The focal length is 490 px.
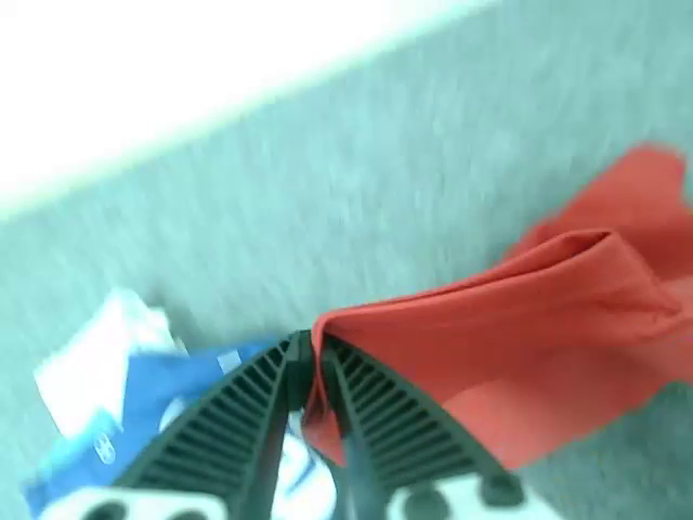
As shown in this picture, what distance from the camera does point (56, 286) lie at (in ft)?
1.556

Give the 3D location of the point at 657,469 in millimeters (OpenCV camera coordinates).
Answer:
(179, 119, 280)

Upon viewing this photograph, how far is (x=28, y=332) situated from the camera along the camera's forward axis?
18.39 inches

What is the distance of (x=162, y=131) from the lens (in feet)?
1.632

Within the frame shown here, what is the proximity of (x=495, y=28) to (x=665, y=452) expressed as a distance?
1.101 ft

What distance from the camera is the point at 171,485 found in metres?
0.080

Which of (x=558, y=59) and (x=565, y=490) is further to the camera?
(x=558, y=59)

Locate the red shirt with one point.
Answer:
[520,347]

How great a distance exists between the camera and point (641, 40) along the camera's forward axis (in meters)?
0.365

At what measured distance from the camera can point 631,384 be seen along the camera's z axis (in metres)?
0.270

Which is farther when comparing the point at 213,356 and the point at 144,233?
the point at 144,233

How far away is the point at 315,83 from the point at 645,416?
0.366 metres

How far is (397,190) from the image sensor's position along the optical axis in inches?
15.41

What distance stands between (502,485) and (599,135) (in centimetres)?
34.3

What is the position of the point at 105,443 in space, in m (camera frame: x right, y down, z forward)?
(-0.161, 0.123, 0.331)

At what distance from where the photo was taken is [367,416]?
97mm

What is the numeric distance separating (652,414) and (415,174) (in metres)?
0.227

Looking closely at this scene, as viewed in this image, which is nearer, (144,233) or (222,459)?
(222,459)
